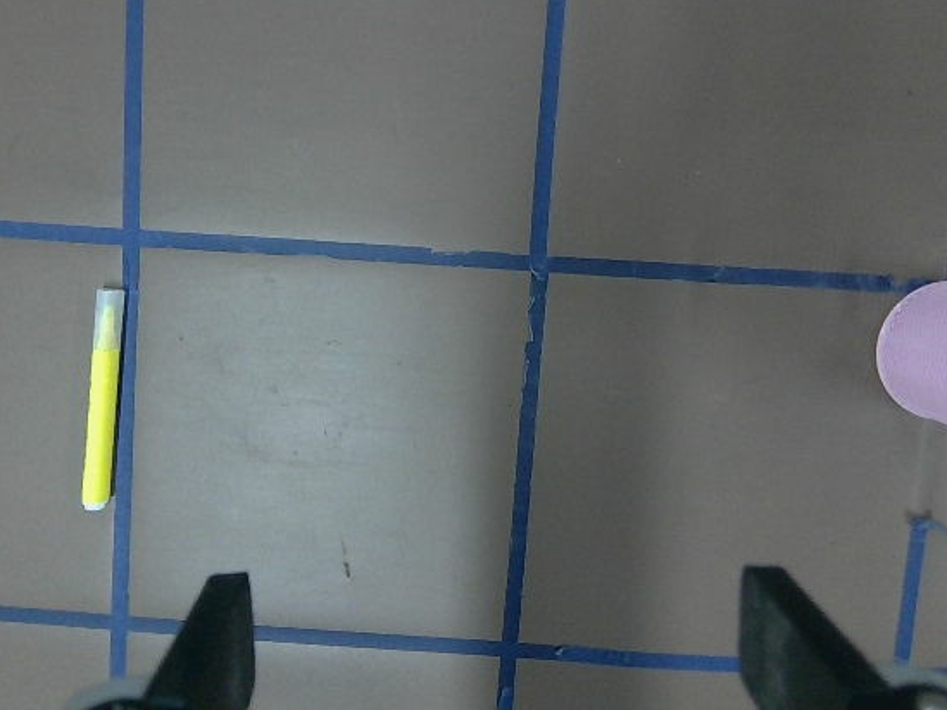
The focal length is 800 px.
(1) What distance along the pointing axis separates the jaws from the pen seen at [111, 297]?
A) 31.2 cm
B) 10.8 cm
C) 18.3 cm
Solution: A) 31.2 cm
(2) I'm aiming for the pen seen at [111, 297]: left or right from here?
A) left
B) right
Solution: A) left
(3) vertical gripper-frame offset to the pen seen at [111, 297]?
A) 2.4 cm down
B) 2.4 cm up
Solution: B) 2.4 cm up
